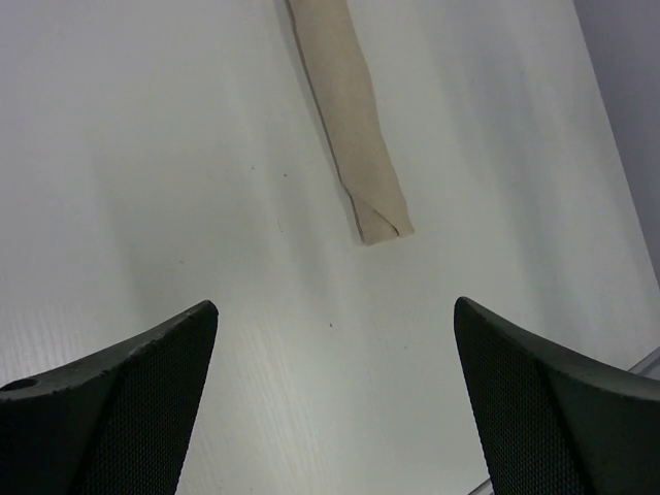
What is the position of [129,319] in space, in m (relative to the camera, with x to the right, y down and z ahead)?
(-0.145, 0.049, 0.283)

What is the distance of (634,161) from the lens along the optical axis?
0.647m

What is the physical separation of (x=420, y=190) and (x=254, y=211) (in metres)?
0.180

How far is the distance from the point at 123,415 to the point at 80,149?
263mm

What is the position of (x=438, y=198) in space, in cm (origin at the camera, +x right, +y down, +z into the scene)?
(11.0, -5.4, 43.2)

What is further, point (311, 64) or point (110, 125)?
point (311, 64)

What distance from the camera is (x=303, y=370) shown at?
337 mm

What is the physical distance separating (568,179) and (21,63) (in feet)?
1.974

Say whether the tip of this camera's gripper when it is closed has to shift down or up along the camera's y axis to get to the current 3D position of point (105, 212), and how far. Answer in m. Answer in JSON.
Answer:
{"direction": "up", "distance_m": 0.044}

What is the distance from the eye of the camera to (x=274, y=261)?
0.338m

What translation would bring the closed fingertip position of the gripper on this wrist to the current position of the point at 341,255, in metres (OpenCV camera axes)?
(0.007, -0.013, 0.219)

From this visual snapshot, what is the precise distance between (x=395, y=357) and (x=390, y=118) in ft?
0.787

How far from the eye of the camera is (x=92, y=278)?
0.276 meters

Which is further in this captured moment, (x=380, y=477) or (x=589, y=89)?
(x=589, y=89)

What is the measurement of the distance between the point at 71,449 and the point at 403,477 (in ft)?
1.196

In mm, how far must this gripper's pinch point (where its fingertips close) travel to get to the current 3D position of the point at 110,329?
203

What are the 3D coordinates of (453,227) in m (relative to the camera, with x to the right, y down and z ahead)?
(0.127, -0.024, 0.436)

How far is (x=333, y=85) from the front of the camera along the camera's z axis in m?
0.380

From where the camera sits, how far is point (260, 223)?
0.337 metres

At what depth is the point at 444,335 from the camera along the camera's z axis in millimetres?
412

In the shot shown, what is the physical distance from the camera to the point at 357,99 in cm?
38.9

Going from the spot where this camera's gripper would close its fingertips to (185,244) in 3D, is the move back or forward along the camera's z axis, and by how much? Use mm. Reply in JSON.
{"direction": "forward", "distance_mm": 158}

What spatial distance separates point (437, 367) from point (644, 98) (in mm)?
572

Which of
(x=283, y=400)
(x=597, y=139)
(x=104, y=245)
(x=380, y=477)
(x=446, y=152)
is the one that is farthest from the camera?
(x=597, y=139)

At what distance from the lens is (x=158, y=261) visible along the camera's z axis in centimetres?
29.6

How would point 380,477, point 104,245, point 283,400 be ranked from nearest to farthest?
1. point 104,245
2. point 283,400
3. point 380,477

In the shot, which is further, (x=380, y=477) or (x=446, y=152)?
(x=446, y=152)
